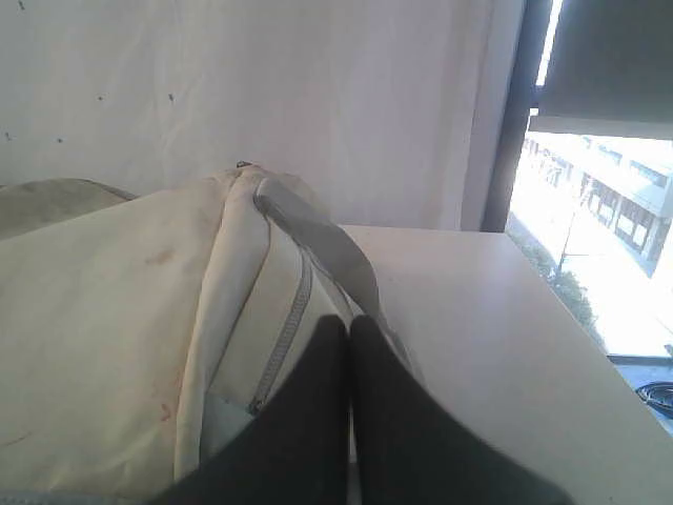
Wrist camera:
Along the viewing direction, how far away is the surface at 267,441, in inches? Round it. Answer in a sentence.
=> The range from the camera to the surface at 267,441 is 3 in.
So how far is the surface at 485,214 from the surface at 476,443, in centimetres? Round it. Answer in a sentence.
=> Taking depth into account, the surface at 485,214 and the surface at 476,443 are 106 cm apart.
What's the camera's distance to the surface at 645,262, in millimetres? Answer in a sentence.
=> The surface at 645,262 lies at roughly 1494 mm from the camera.
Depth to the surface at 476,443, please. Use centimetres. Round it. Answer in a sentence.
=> Along the camera's viewing axis, the surface at 476,443 is 7 cm out.
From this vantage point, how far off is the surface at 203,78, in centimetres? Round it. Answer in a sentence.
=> The surface at 203,78 lies at roughly 72 cm from the camera.
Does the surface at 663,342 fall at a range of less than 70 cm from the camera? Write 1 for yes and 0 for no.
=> 0
